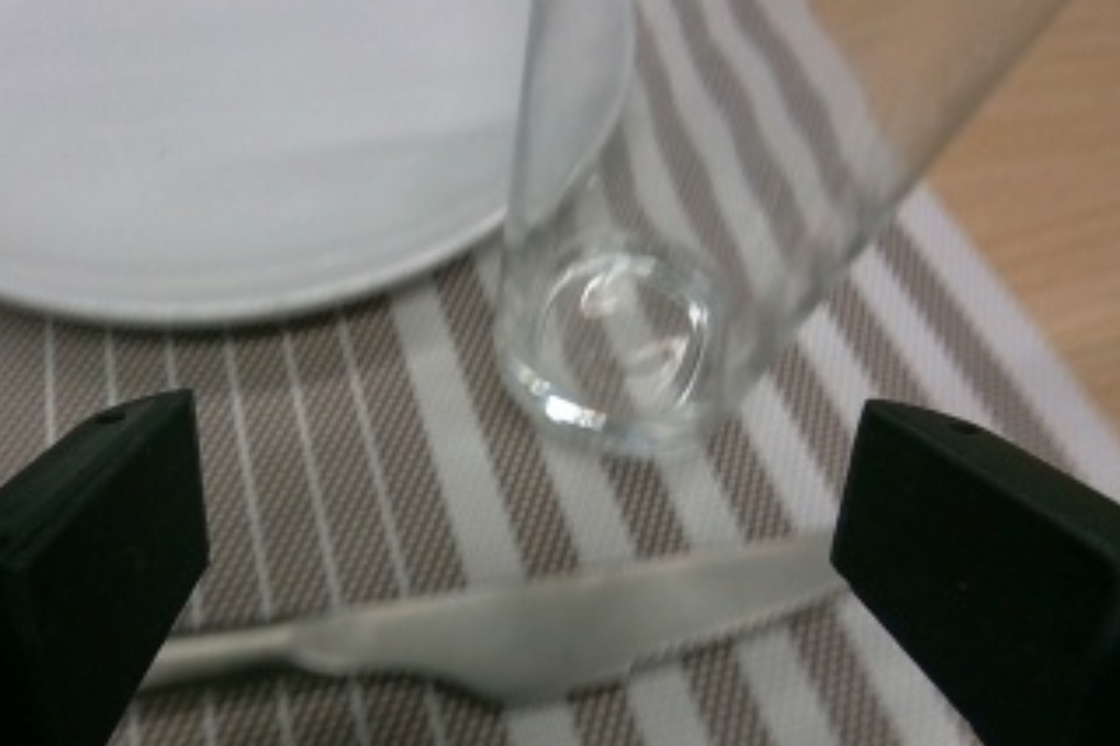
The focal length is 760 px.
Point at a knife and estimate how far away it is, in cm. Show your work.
Position in the image: (519, 642)
Endpoints: (485, 585), (504, 703)
Size in the image = sqrt((504 - 485)^2 + (703 - 585)^2) = 120 px
Real size: about 2.1 cm
Distance from the camera = focal length * real size / size in the image = 760 * 2.1 / 120 = 13.3 cm
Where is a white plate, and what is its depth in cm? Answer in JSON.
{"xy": [148, 155], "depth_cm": 19.1}
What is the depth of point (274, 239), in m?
0.174
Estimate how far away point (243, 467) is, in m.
0.155
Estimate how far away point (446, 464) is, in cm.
15.8
